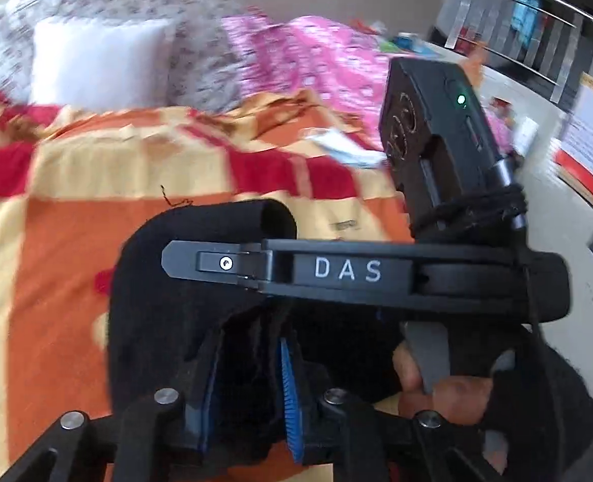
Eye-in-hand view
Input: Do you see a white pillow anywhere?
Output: yes
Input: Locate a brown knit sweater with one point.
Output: I can't answer that: there isn't a brown knit sweater in the photo.
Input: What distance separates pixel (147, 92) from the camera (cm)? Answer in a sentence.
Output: The depth at pixel (147, 92) is 69.2 cm.
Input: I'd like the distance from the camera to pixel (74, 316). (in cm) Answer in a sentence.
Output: Along the camera's viewing axis, pixel (74, 316) is 18.7 cm out.
